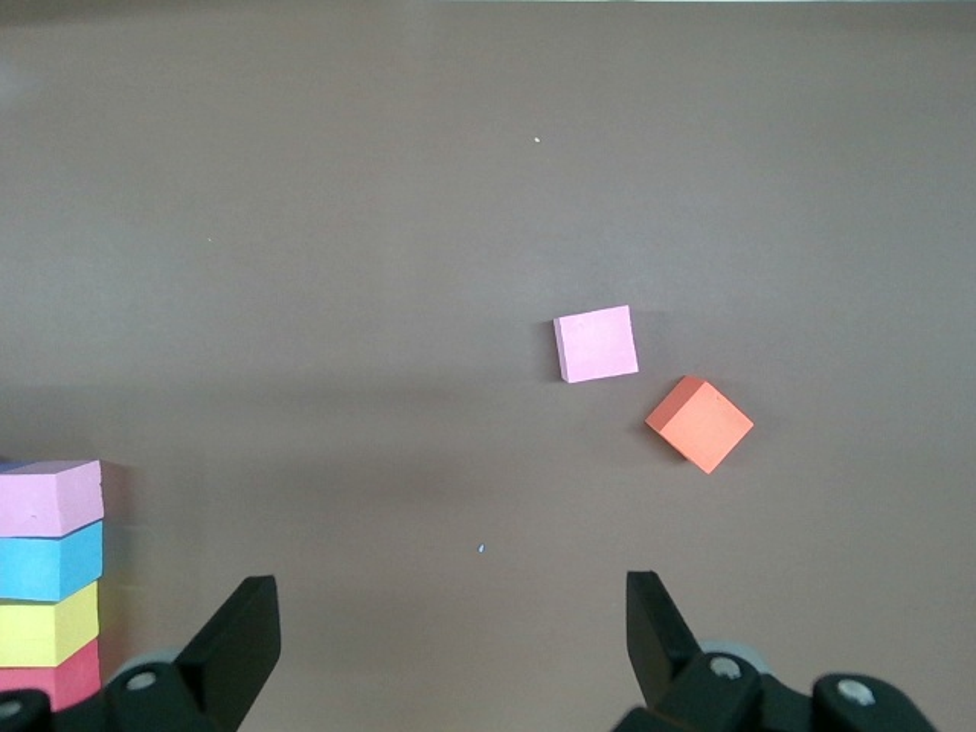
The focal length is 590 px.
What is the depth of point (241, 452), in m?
0.60
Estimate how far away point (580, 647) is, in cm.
60.5
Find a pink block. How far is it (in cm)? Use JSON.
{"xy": [595, 342], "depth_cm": 52.7}
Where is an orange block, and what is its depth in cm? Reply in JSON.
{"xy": [703, 426], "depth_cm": 52.7}
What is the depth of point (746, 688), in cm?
9.8
